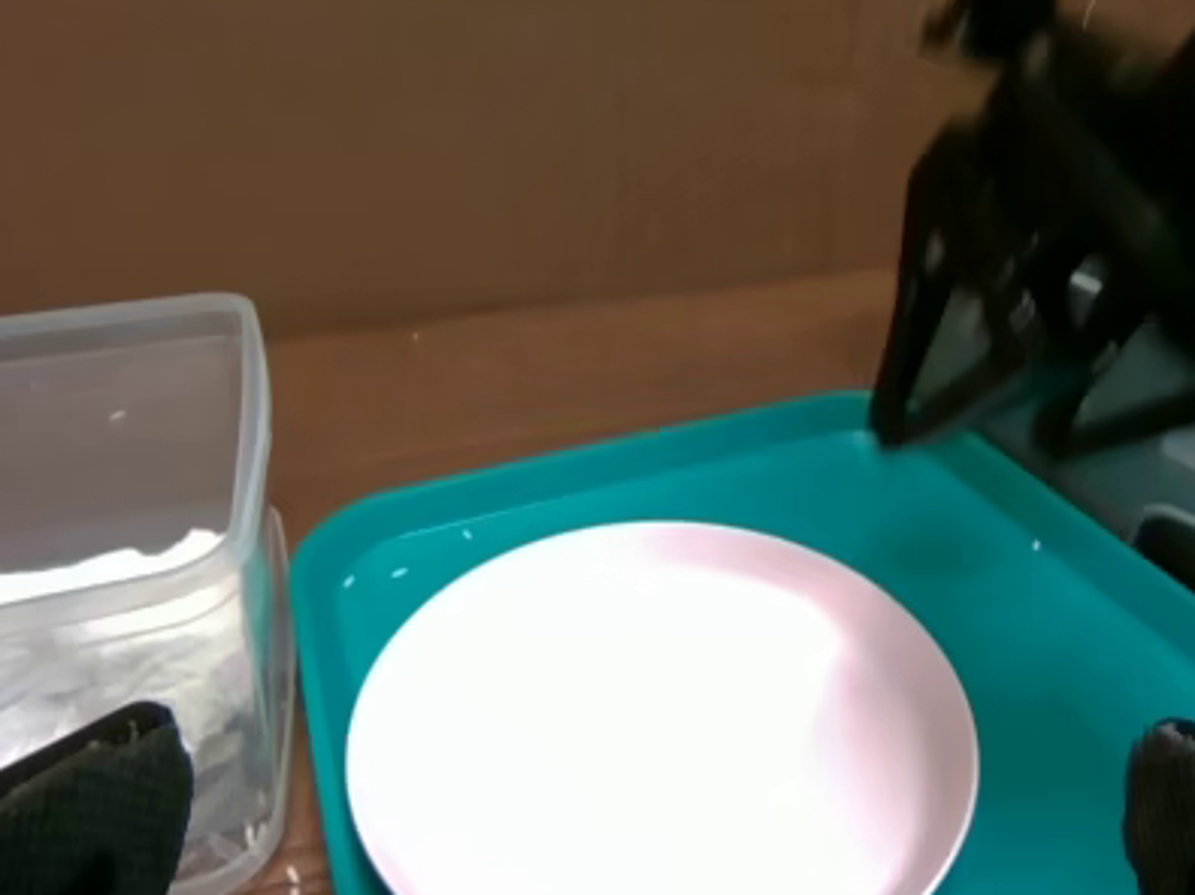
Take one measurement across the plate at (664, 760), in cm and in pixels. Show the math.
Actual size ≈ 18.5 cm
Edges: (349, 737), (975, 737)
Size in pixels = 975 − 349 = 626 px
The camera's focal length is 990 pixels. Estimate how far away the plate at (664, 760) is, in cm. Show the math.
Depth = focal length × actual size ÷ size in pixels = 990 × 18.5 ÷ 626 = 29.3 cm
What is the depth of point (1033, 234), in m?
0.216
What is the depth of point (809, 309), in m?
0.618
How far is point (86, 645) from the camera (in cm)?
24.7
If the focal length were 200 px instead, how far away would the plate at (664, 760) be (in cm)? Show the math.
Depth = focal length × actual size ÷ size in pixels = 200 × 18.5 ÷ 626 = 5.9 cm
